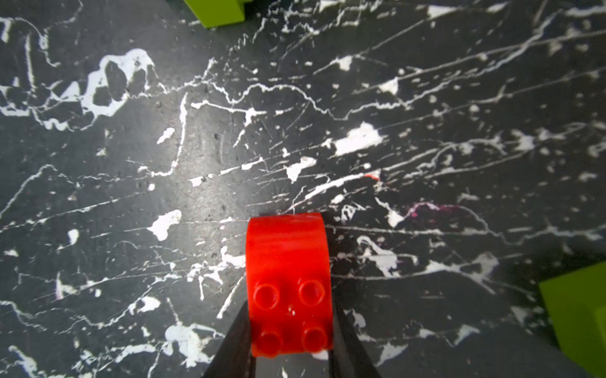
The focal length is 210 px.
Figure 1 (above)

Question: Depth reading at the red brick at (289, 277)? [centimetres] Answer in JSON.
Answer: {"value_cm": 7.5}

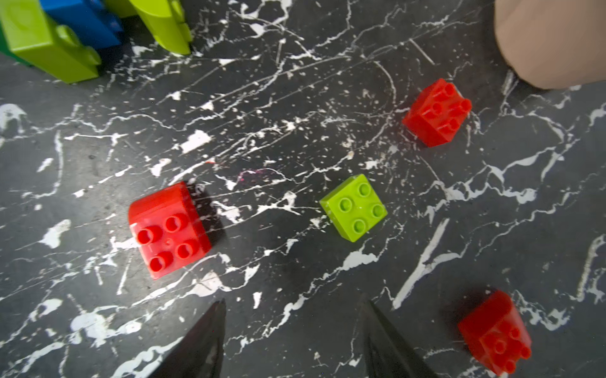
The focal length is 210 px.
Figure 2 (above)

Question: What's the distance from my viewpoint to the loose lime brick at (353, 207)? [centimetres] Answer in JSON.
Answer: {"value_cm": 14.2}

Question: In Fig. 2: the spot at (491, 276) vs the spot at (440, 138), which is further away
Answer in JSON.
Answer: {"value": "spot at (491, 276)"}

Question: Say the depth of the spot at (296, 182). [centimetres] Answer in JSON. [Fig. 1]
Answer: {"value_cm": 9.9}

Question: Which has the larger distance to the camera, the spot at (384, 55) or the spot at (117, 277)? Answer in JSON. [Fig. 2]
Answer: {"value": "spot at (384, 55)"}

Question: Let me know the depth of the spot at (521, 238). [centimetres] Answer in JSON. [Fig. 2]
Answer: {"value_cm": 18.5}

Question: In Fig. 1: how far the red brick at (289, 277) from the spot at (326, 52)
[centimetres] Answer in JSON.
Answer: {"value_cm": 8.8}

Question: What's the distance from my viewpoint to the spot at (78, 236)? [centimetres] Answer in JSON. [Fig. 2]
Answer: {"value_cm": 13.6}

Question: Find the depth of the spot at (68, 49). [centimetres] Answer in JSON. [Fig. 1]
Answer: {"value_cm": 10.5}

